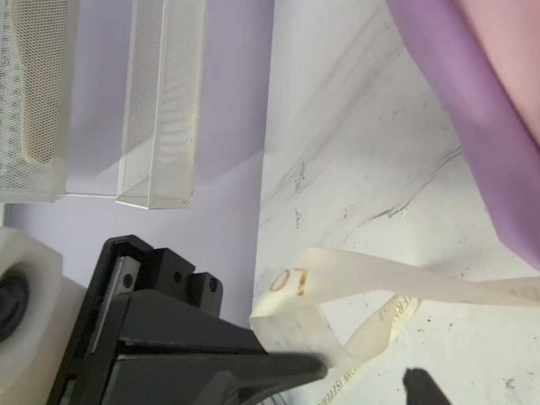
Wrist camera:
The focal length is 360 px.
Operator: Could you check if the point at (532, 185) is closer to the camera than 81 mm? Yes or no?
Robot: no
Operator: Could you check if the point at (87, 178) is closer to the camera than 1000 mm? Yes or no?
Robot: yes
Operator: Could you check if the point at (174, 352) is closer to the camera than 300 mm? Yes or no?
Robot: yes
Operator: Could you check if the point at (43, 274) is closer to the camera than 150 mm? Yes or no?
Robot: yes
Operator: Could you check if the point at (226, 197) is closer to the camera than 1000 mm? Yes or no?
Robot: yes
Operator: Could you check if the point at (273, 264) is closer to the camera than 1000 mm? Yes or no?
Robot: yes
